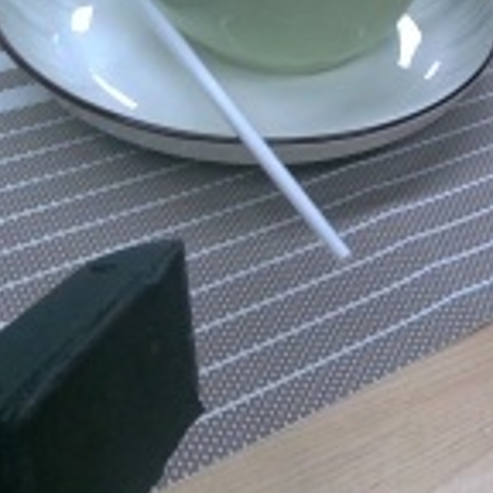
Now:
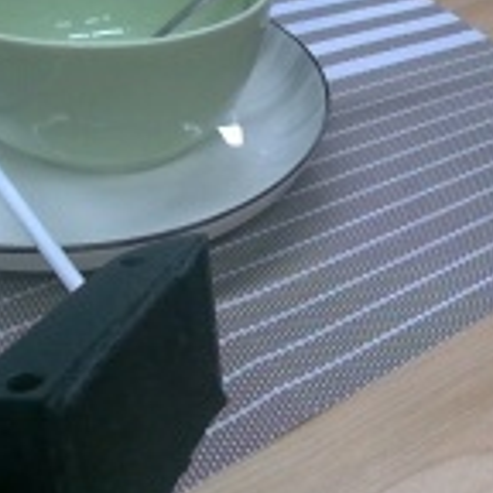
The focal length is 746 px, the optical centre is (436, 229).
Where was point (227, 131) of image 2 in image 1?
[397, 38]
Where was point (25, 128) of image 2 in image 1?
[218, 23]
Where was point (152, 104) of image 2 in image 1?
[341, 3]
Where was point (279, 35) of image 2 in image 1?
out of view
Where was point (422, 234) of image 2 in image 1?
out of view
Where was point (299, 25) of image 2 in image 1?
out of view
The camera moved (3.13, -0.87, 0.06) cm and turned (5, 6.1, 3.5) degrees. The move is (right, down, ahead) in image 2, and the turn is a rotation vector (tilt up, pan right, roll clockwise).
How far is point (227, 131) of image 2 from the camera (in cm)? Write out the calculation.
Same point in image 1: (397, 38)
Lens distortion: small
With the camera's turn undone = (397, 38) rotated by (-5, -6.1, -3.5) degrees = (308, 109)
Parallax in x = 308 − 227 = 81 px
Pixels from centre = 308 − 436 = -128 px
Depth = (focal length × move right − pixels from centre × move ahead) / parallax = (746 × 3.13 − (-128) × 0.06) / 81 = (2334.98 − (-7.68)) / 81 = 2342.66 / 81 = 28.9 cm
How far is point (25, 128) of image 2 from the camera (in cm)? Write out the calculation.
Same point in image 1: (218, 23)
Lens distortion: small
With the camera's turn undone = (218, 23) rotated by (-5, -6.1, -3.5) degrees = (123, 101)
Parallax in x = 123 − 25 = 98 px
Pixels from centre = 123 − 436 = -313 px
Depth = (focal length × move right − pixels from centre × move ahead) / parallax = (746 × 3.13 − (-313) × 0.06) / 98 = (2334.98 − (-18.78)) / 98 = 2353.76 / 98 = 24.0 cm
